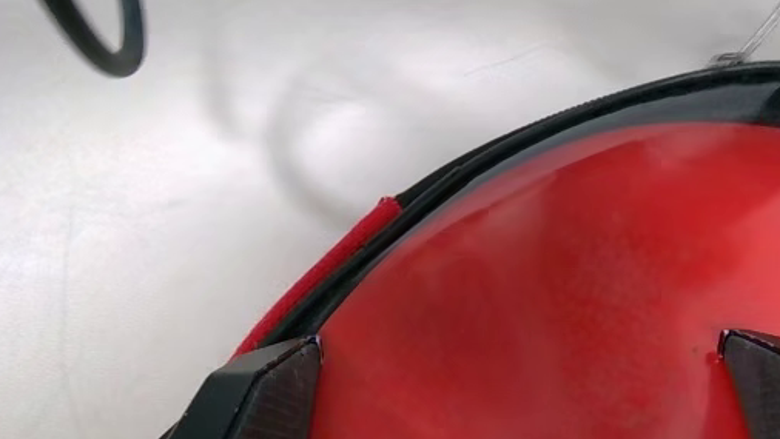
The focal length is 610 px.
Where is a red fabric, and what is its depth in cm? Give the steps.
Pixel: (383, 213)
Edges: (236, 350), (396, 200)
Apparent size = √((396 - 236)² + (350 - 200)²) = 219 px
Real size ≈ 4.1 cm
Depth = focal length × real size / apparent size = 610 × 4.1 / 219 = 11.4 cm
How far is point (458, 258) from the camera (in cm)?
11.2
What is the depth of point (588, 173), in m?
0.125
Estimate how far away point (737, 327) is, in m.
0.109
